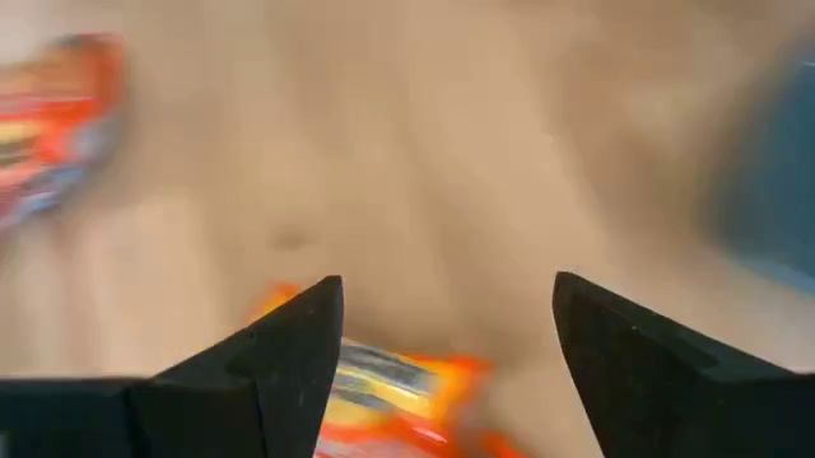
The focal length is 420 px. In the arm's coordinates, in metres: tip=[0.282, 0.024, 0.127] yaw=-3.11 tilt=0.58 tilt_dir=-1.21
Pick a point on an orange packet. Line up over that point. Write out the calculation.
Orange packet: pixel (381, 389)
Going straight down, the gripper lands at: (473, 303)
Offset right in the picture ≈ -0.041 m
Offset up in the picture ≈ -0.040 m
Picture right, in the arm's axes = (cos(yaw), sin(yaw)) = (cos(-3.11), sin(-3.11)) = (-1.000, -0.032)
Picture up, in the arm's axes = (-sin(yaw), cos(yaw)) = (0.032, -1.000)
Move = offset right × picture right + offset up × picture up = -0.041 × (-1.000, -0.032) + (-0.040) × (0.032, -1.000) = (0.040, 0.041) m
Target = tip + move = (0.282, 0.024) + (0.040, 0.041) = (0.322, 0.065) m
Length of the move = √(0.040² + 0.041²) = 0.057 m
Lined up before moving (within 0.02 m)? 0.057 ≥ 0.02, so no
